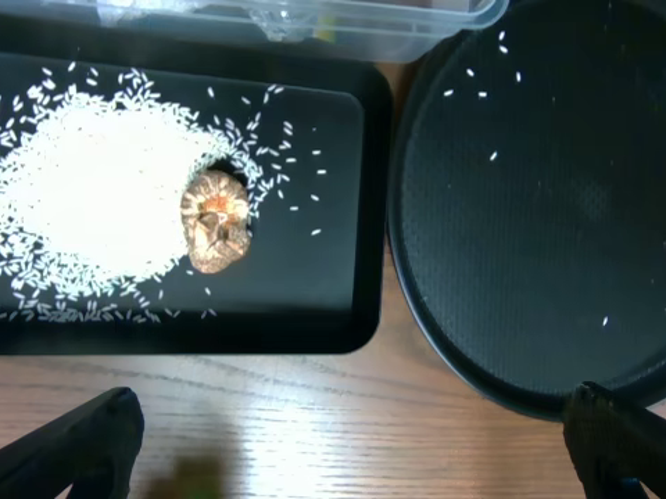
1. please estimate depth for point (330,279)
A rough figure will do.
327 millimetres
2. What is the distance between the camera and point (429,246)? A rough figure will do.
336 millimetres
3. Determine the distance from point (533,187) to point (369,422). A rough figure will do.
222 millimetres
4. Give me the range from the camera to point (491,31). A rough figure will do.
326 millimetres
